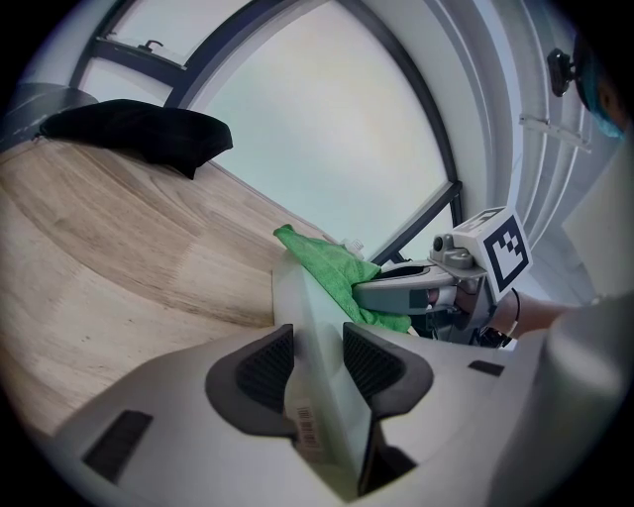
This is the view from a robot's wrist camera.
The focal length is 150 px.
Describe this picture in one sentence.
A gripper holds a pale, flat item with a barcode over a wooden surface, while a second hand-held gripper with a black-and-white marker holds a green cloth against it, near a large window.
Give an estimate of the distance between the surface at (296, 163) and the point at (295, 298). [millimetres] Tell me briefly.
Around 752 mm, point to point.
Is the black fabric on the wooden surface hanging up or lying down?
Lying down
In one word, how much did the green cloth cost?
Unknown
